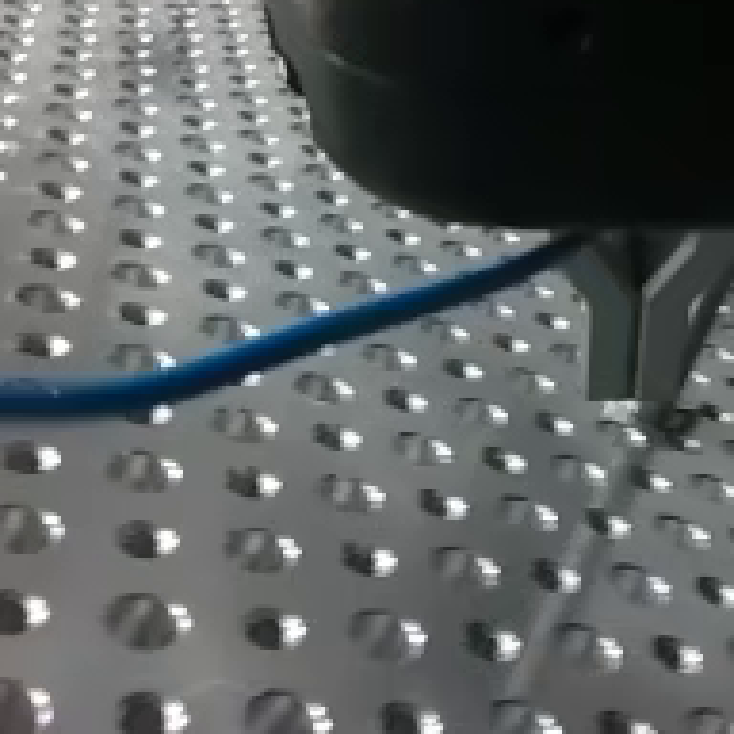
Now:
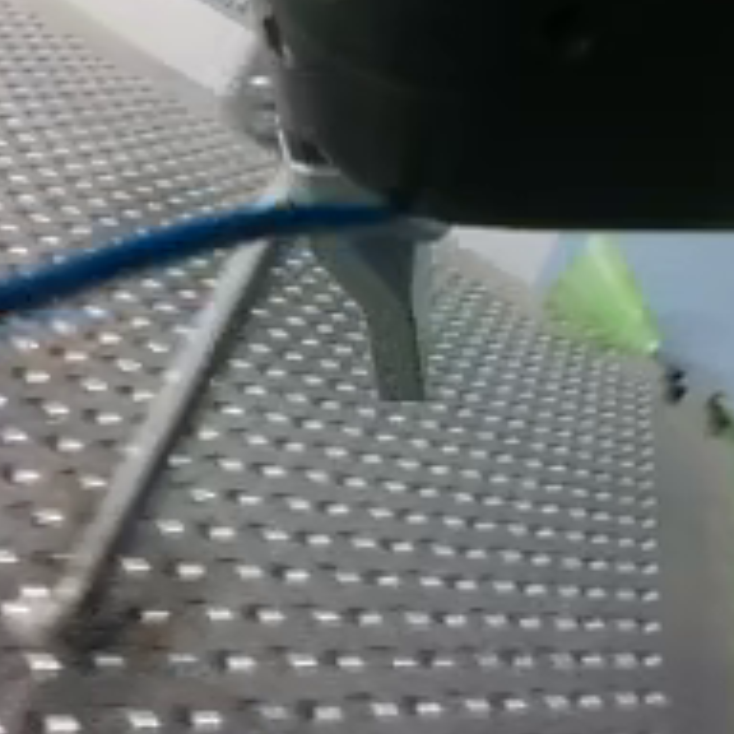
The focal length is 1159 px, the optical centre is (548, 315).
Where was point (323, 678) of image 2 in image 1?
out of view
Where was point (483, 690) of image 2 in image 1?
out of view
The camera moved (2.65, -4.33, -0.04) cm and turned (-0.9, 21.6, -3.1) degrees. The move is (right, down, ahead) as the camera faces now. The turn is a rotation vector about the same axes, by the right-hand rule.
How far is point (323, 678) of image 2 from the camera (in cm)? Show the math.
In image 1: out of view, so can't triangulate
Estimated depth ≈ 24.7 cm
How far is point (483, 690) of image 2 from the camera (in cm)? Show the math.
In image 1: out of view, so can't triangulate
Estimated depth ≈ 27.6 cm
